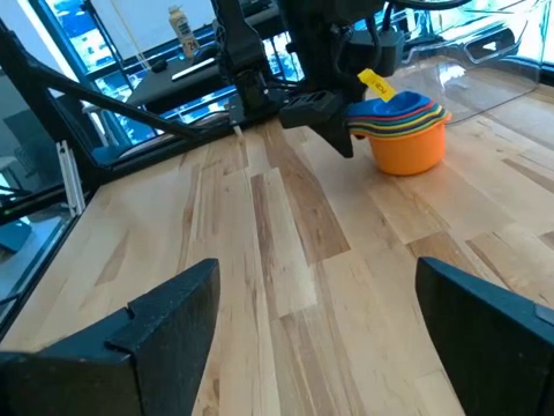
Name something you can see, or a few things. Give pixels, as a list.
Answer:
- clear basket (487, 47)

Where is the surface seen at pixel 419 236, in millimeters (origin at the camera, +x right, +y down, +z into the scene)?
(128, 25, 331)

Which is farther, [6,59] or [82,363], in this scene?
[6,59]

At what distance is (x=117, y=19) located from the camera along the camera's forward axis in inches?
127.64

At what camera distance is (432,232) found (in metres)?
0.330

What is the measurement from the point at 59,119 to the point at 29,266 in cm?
29.1

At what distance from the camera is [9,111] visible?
1.979 meters

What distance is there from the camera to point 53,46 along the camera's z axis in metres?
3.104

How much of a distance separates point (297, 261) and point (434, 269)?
0.273m

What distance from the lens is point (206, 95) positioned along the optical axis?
1.082 m

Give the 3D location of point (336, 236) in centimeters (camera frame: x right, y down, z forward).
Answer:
(6.0, 2.8, 37.3)

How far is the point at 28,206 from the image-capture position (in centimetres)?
79.0

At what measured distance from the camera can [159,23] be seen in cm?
326.6

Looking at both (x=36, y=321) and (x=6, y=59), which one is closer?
(x=36, y=321)

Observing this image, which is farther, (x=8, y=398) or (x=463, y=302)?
(x=463, y=302)

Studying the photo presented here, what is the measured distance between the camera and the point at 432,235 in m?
0.327

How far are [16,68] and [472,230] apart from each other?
0.742m

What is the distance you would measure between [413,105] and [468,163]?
0.278ft
